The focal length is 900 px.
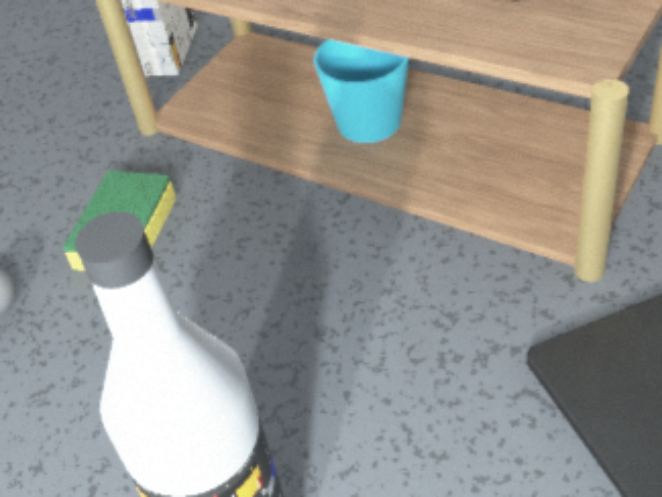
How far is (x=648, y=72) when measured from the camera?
2.871ft

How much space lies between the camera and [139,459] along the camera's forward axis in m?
0.436

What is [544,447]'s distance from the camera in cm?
62.2

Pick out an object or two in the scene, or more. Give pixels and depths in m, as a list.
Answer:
- bottle [188, 428]: 0.426 m
- cup [363, 102]: 0.792 m

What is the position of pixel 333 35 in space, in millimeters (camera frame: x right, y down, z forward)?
(1, -164, 683)

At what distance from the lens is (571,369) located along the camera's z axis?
0.647 meters

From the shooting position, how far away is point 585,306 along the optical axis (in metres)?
0.697

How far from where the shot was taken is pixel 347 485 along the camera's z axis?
0.618 m

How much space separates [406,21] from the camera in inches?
26.50

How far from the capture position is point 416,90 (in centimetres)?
88.2

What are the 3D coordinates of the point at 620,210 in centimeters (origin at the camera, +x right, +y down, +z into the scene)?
(23.4, -3.2, 75.5)
